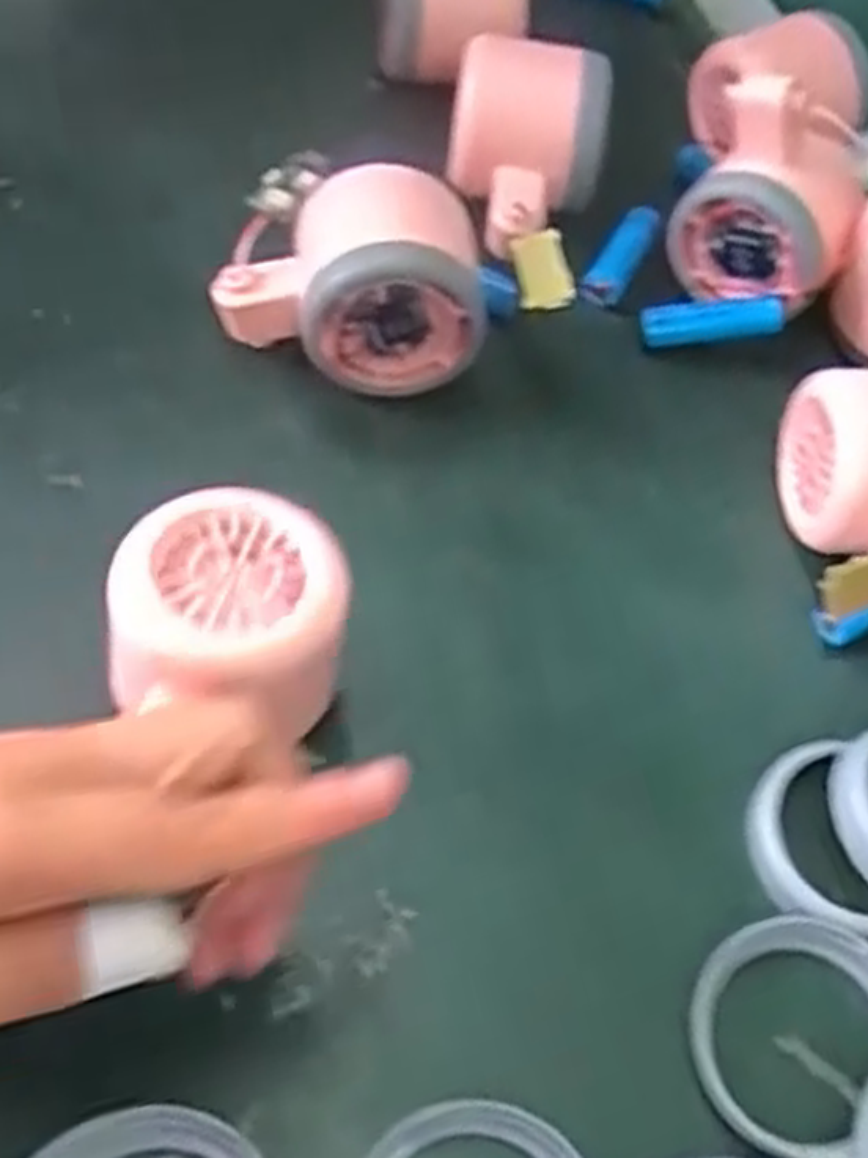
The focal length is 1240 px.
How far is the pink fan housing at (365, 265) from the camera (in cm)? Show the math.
Endpoints: (207, 291), (483, 291)
Physical size ≈ 9.1 cm
Apparent size = 483 − 207 = 276 px
Distance = focal length × physical size / apparent size = 1240 × 9.1 / 276 = 40.9 cm
